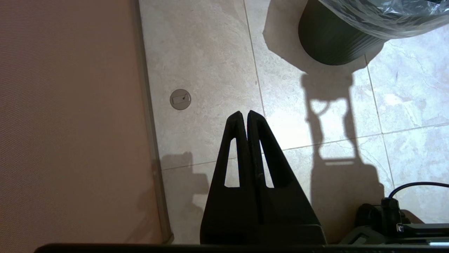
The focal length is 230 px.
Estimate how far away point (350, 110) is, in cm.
61.4
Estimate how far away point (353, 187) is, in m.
0.601
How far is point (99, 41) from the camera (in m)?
0.421
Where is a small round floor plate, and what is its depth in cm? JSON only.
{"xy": [180, 99], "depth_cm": 62.6}
